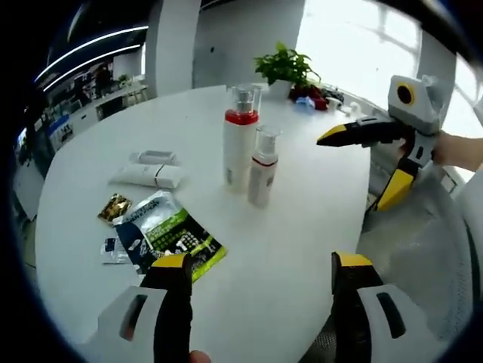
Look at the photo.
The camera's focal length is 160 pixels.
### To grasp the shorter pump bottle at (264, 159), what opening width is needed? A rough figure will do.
Roughly 3 centimeters

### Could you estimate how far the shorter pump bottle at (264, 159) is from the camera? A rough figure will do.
Roughly 19 centimeters

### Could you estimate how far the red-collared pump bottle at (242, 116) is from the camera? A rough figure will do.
Roughly 18 centimeters

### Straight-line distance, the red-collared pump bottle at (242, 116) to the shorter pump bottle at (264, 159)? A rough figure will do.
Roughly 6 centimeters

